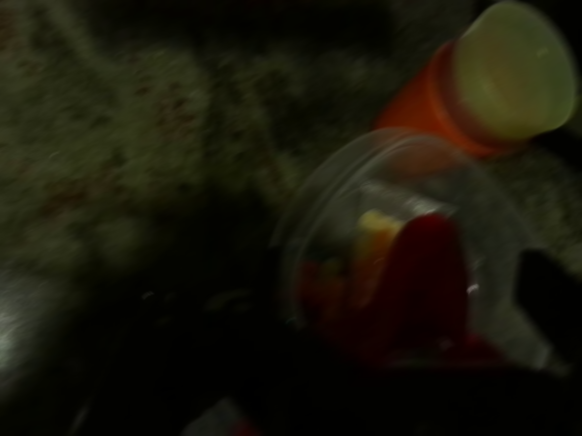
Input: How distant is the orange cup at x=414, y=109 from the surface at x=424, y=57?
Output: 128 mm.
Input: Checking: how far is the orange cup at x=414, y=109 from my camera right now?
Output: 272 mm.
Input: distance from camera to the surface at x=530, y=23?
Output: 248 mm.
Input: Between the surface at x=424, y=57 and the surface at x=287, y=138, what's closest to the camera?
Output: The surface at x=287, y=138.
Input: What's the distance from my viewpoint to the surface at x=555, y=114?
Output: 239 mm.
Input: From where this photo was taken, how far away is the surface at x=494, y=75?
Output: 244 mm.
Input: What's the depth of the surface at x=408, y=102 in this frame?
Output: 278 mm.
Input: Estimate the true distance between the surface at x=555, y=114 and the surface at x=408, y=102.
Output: 83 mm.
